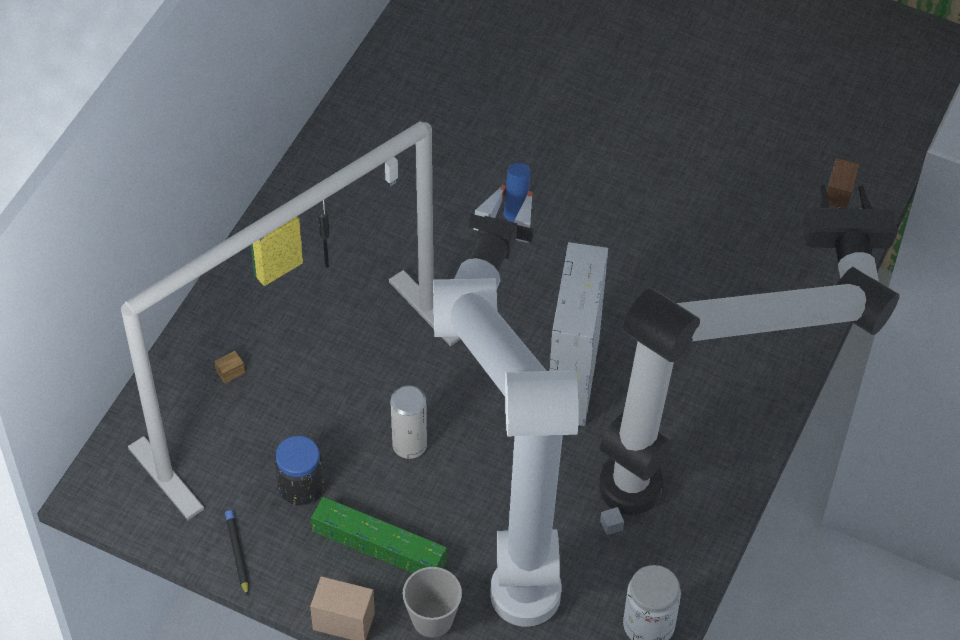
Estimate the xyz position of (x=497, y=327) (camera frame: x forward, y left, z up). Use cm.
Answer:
(287.9, -2.3, -1.0)

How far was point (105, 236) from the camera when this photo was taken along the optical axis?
318.9 cm

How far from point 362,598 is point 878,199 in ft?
3.766

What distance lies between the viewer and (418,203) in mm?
3308

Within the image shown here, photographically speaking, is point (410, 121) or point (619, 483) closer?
point (619, 483)

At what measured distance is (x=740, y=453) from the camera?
3.408m

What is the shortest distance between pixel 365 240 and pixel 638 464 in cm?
67.3

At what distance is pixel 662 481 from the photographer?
3.342 m

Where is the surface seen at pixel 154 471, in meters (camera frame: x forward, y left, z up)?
(3.365, 0.495, -0.231)

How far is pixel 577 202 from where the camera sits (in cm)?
367.8

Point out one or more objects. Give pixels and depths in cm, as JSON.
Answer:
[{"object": "box", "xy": [376, 537], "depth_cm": 326.8}, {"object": "block", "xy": [841, 183], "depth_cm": 339.5}]

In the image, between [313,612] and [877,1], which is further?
[877,1]

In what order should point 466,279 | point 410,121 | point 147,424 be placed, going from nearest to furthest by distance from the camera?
point 466,279 < point 147,424 < point 410,121

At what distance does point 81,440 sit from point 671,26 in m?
1.285

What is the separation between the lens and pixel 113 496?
335.4 centimetres

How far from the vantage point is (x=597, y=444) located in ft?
11.202

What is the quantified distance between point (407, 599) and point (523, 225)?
56.5cm

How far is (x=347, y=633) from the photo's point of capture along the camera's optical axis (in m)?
3.209
